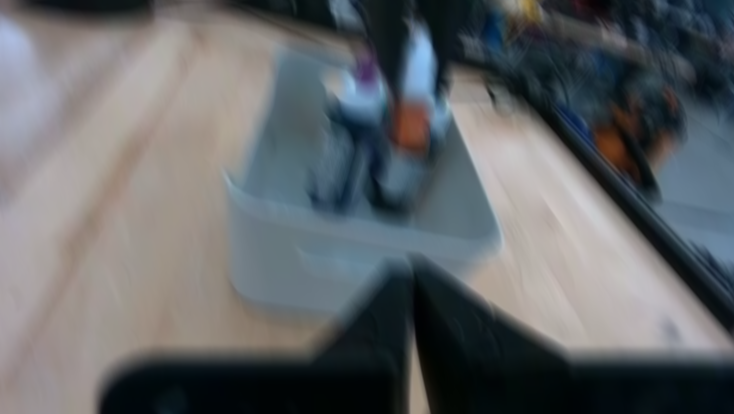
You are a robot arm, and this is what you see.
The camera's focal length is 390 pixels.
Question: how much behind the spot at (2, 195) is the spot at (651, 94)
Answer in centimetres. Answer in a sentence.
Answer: The spot at (651, 94) is more remote from the camera than the spot at (2, 195) by 212.5 centimetres.

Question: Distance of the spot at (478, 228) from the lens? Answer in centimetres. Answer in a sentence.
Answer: The z-distance from the camera to the spot at (478, 228) is 21.9 centimetres.

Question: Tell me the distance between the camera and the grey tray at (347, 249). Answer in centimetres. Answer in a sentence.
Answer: In camera coordinates, the grey tray at (347, 249) has a depth of 18.0 centimetres.

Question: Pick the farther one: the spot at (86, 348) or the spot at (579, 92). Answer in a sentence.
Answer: Of the spot at (86, 348) and the spot at (579, 92), the one farther from the camera is the spot at (579, 92).

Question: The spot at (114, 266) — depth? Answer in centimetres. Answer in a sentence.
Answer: From the lens, the spot at (114, 266) is about 21.1 centimetres away.

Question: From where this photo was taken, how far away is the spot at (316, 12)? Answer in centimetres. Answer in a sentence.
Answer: The distance between the lens and the spot at (316, 12) is 58.6 centimetres.

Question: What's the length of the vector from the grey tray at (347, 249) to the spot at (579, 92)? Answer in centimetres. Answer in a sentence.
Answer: A straight line from the grey tray at (347, 249) to the spot at (579, 92) would be 316.7 centimetres long.

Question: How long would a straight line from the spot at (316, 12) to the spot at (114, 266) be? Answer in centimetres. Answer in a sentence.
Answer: Measured in 3D, the distance from the spot at (316, 12) to the spot at (114, 266) is 50.1 centimetres.

